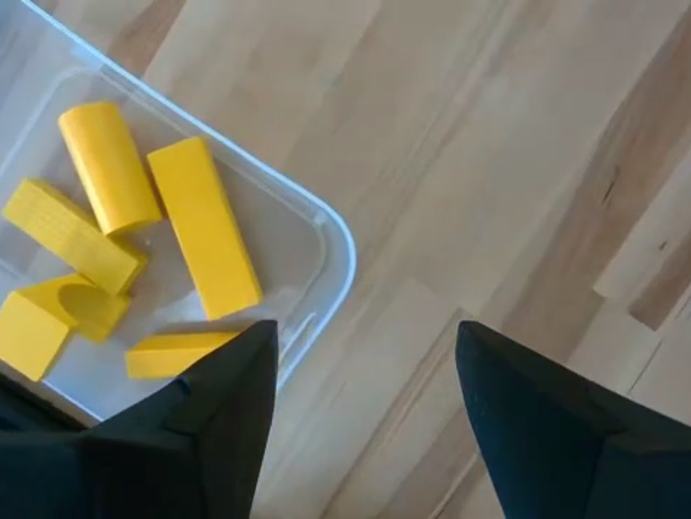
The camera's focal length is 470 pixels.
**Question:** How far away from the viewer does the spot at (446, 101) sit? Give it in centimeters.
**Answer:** Around 25.1 centimeters.

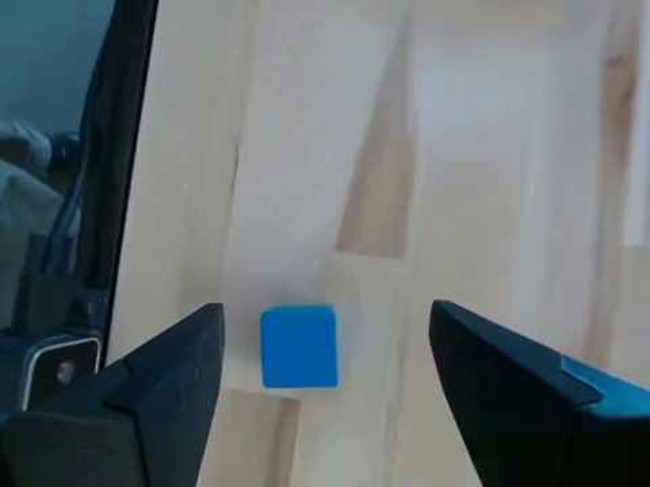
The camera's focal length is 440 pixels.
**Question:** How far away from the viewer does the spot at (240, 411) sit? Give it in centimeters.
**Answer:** Around 20.2 centimeters.

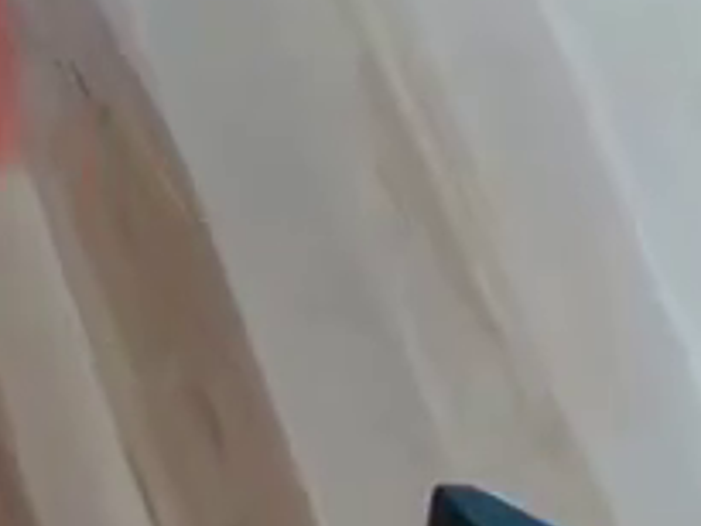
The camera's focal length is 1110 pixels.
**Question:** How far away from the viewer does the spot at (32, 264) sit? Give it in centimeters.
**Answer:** Around 28.7 centimeters.

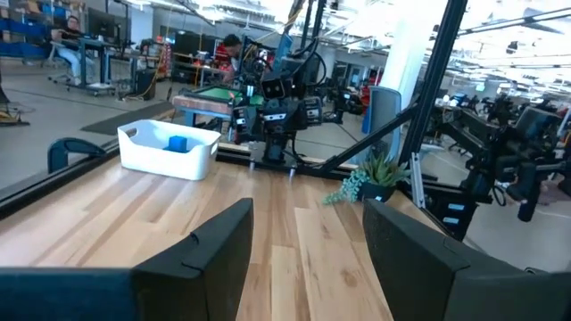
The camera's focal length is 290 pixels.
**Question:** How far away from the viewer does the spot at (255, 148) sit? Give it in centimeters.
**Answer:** Around 85.3 centimeters.

